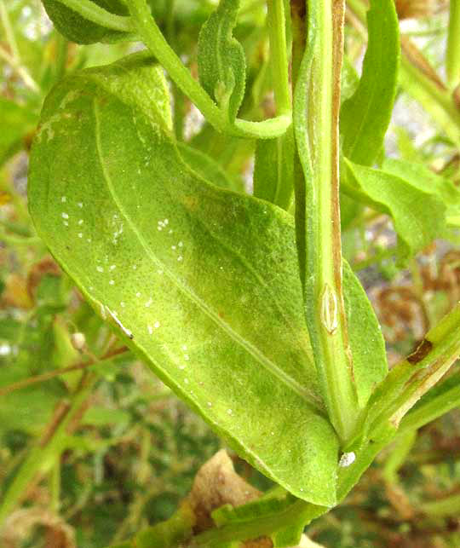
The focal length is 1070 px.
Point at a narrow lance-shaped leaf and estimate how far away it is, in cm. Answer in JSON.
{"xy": [182, 271], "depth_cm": 13.8}
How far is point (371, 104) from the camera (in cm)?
14.9
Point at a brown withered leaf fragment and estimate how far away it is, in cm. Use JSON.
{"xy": [218, 489], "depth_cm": 16.4}
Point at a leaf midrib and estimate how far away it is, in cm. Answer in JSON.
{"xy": [187, 291], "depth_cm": 13.7}
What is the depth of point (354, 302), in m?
0.143
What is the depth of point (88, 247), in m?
0.132
